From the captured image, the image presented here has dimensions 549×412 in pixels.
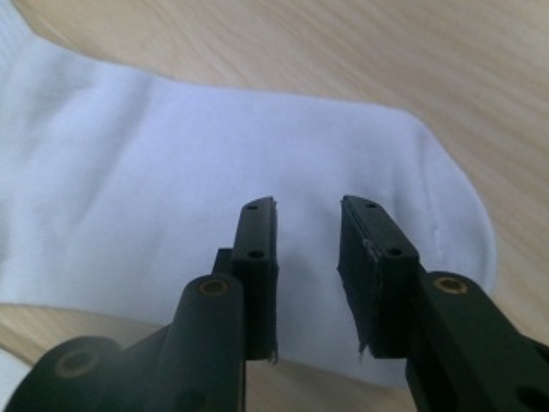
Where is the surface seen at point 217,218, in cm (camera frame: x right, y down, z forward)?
(-1.9, 0.4, 12.6)

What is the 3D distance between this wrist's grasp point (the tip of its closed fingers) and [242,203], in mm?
25

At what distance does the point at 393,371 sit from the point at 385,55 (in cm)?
10.6

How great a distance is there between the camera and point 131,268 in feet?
0.408

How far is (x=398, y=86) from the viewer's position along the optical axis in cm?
13.0

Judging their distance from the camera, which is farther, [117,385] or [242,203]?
[242,203]

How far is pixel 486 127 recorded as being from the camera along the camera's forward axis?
0.126 meters

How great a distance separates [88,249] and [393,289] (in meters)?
0.101

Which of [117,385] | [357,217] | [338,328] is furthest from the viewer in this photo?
[338,328]

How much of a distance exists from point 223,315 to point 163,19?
0.389 ft

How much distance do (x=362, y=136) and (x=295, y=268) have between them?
0.050 meters

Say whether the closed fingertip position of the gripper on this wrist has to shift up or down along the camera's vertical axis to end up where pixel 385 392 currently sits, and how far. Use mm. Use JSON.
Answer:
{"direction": "down", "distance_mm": 52}

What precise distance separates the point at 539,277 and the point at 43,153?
172mm

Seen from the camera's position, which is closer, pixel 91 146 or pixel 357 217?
pixel 357 217

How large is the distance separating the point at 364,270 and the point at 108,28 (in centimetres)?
12.7

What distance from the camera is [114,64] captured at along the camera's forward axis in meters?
0.135

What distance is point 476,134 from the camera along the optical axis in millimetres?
126

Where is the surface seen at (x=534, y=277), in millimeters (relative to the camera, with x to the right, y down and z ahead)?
(84, 23, 119)

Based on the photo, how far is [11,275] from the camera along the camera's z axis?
12.5 centimetres

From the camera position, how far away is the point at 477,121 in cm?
12.7

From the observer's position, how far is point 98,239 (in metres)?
0.126

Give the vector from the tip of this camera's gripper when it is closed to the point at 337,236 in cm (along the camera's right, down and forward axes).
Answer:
(1.2, 0.4, 1.1)

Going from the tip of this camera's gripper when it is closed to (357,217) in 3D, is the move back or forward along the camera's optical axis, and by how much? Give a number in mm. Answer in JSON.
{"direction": "back", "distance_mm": 24}

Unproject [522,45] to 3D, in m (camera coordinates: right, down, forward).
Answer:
(0.087, -0.056, 0.130)

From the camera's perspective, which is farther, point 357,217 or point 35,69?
point 35,69

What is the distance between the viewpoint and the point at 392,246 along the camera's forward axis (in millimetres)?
75

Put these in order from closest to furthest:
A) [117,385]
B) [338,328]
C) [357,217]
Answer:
[117,385], [357,217], [338,328]
